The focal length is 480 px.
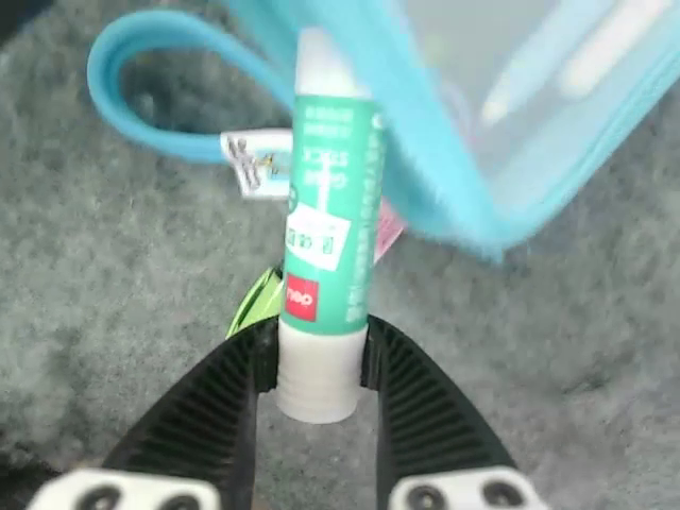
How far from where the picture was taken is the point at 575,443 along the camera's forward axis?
0.224 meters

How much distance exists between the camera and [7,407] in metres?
0.204

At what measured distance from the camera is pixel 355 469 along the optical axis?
22.3cm

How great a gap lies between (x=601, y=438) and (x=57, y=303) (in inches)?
9.62

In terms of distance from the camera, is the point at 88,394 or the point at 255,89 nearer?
the point at 255,89

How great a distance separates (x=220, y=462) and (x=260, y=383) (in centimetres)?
2.7

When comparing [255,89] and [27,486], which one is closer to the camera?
[255,89]

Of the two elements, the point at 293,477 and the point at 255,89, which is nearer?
the point at 255,89

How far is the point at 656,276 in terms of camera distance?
199 mm

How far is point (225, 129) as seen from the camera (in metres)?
0.171

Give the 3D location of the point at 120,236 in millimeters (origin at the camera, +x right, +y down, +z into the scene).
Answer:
(-87, -7, 182)

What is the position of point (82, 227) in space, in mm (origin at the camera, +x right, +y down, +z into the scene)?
(-101, -10, 181)

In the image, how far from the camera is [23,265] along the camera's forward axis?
0.184 metres

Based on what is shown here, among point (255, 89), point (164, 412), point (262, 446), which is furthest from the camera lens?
point (262, 446)

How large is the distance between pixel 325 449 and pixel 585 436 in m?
0.121

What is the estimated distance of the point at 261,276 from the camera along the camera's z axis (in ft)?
0.623

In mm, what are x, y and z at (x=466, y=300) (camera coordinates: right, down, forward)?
(48, 19, 198)

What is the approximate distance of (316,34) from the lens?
9.0 centimetres

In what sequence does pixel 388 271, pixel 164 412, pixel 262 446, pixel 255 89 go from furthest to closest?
pixel 262 446, pixel 388 271, pixel 255 89, pixel 164 412

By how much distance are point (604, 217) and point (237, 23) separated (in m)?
0.154

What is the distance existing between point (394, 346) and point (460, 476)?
41mm

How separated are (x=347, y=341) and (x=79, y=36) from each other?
0.138 m

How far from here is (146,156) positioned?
173 millimetres
